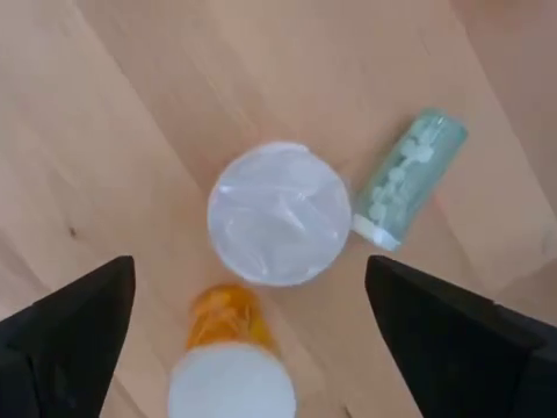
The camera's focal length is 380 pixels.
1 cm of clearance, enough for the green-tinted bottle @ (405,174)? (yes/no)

No.

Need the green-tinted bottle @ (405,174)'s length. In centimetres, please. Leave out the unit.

6.7

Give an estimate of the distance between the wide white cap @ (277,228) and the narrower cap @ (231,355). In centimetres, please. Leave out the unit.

4.8

